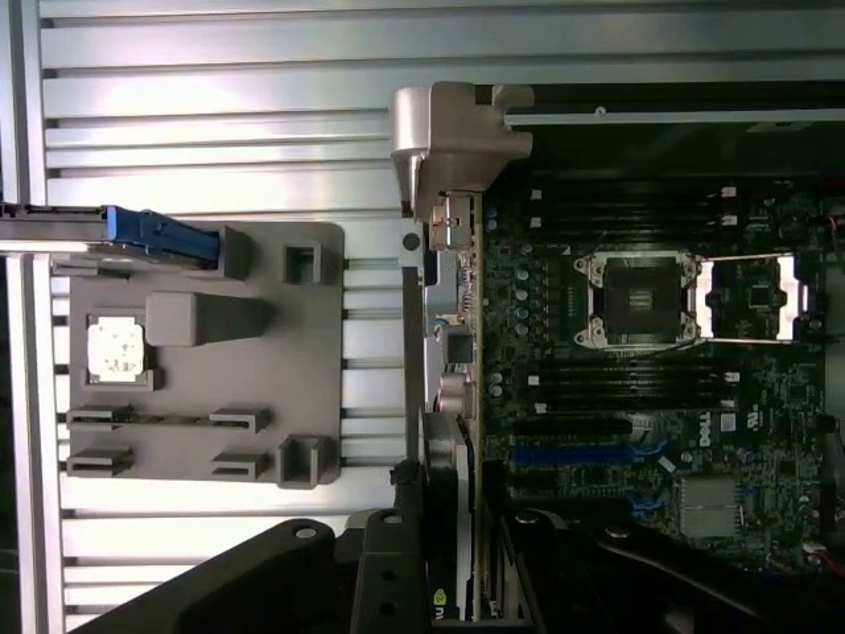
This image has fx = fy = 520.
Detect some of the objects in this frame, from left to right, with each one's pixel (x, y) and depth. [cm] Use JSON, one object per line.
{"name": "silver CPU chip", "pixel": [115, 345], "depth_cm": 39.8}
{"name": "green computer motherboard", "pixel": [654, 352], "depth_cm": 39.4}

